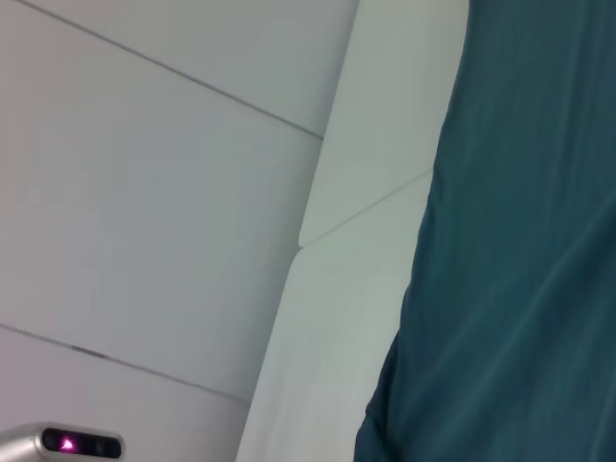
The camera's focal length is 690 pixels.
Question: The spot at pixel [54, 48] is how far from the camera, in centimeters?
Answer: 92.2

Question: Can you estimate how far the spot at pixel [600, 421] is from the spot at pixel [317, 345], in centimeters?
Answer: 41.8

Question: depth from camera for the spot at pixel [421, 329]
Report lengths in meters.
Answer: 0.524

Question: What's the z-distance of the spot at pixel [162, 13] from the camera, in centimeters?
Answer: 98.5

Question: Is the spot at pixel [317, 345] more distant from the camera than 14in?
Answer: Yes.

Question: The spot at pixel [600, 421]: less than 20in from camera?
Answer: Yes.

